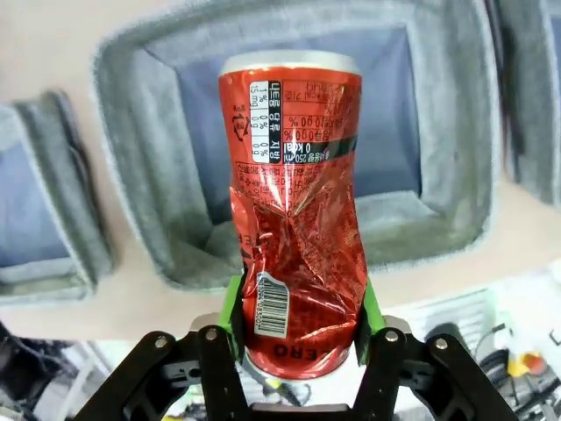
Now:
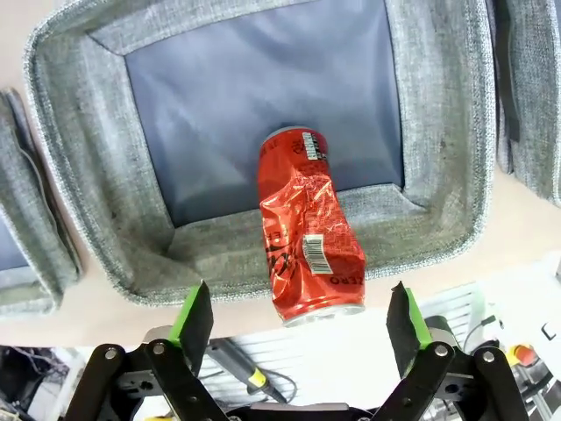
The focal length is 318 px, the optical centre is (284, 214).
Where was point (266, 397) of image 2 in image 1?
[281, 399]
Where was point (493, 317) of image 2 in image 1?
[503, 325]
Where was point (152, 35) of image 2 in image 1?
[202, 50]
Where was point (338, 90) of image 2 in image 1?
[365, 107]
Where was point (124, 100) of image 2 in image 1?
[174, 107]
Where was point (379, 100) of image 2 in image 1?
[400, 116]
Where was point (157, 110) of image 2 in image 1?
[204, 118]
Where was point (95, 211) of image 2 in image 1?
[144, 204]
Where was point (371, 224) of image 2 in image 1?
[391, 226]
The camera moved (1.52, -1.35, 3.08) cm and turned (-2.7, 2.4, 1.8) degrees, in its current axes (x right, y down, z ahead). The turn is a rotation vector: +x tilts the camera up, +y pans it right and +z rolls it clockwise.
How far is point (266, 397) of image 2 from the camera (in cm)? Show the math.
In image 1: (281, 399)
Lens distortion: too large to triangulate
Depth ≈ 62.5 cm
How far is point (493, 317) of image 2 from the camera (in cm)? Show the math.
In image 1: (503, 325)
Lens distortion: too large to triangulate
Depth ≈ 50.4 cm
